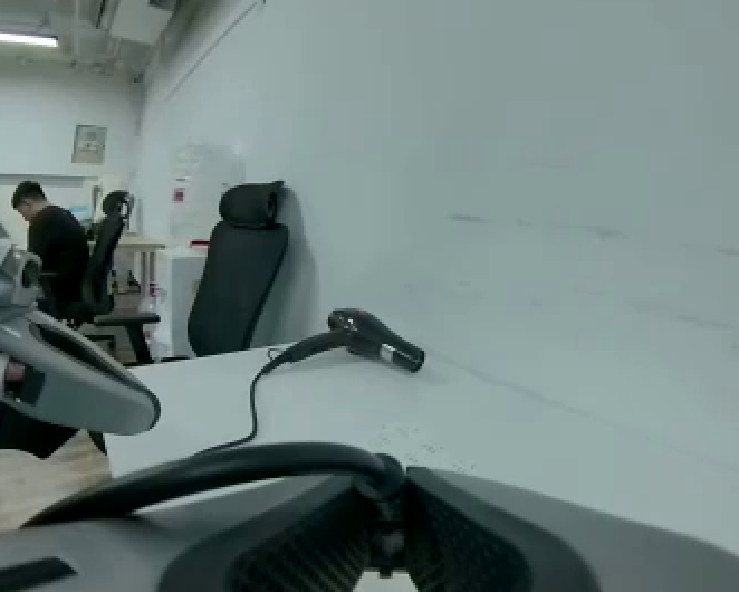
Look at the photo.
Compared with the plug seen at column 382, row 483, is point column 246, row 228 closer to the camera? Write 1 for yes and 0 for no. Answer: 0
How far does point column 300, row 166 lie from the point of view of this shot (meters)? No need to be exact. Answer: The camera is 1.08 m from point column 300, row 166.
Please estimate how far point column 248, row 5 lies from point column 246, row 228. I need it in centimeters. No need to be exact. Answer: I'd say 142 cm.
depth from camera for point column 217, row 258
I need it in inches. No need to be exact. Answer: Point column 217, row 258 sits about 49 in away.
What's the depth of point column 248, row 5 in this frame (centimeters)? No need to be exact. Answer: 150 cm or so.
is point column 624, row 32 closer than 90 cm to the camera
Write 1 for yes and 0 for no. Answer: 1
